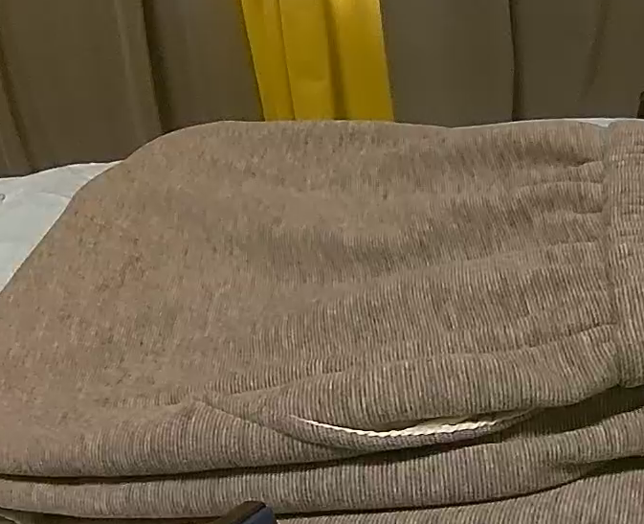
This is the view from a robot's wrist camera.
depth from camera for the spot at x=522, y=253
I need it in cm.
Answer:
24.0cm
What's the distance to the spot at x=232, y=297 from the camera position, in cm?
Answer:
29.6cm
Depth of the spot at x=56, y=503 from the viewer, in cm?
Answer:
21.2cm
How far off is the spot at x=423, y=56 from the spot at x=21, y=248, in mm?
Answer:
836mm
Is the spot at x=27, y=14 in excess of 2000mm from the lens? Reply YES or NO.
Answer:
NO
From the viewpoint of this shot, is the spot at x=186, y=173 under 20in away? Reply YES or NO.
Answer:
YES
